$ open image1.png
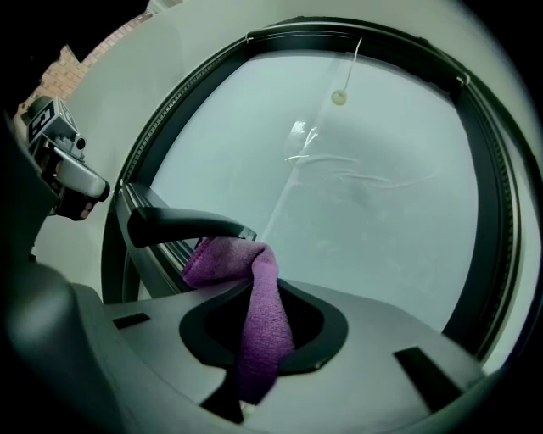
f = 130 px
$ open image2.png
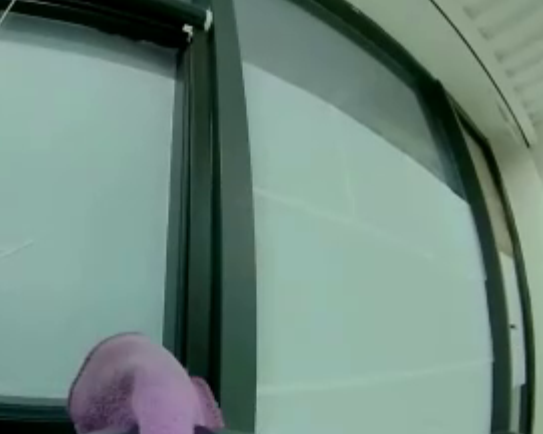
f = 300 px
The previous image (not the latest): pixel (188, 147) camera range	12 inches.
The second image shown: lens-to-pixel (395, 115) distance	52 inches.
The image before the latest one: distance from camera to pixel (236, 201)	8 inches.
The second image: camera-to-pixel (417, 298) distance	34 inches.
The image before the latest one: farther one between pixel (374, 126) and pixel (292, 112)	Pixel (292, 112).
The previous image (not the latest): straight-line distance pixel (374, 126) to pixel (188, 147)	17 inches.
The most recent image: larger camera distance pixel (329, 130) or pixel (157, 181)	Pixel (329, 130).
